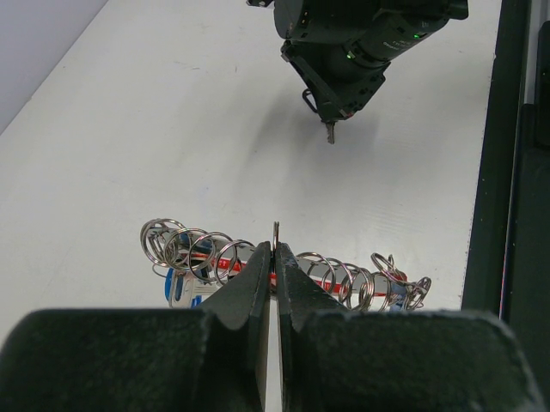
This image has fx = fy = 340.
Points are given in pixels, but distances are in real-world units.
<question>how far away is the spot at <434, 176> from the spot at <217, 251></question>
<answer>About 29.6 cm.</answer>
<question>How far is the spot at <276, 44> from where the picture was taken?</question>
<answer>About 51.3 cm.</answer>
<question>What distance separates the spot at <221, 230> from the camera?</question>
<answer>About 38.9 cm.</answer>
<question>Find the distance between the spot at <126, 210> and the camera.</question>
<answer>About 42.8 cm.</answer>
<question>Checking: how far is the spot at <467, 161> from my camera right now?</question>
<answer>About 36.9 cm.</answer>
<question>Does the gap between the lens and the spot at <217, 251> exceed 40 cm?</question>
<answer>No.</answer>
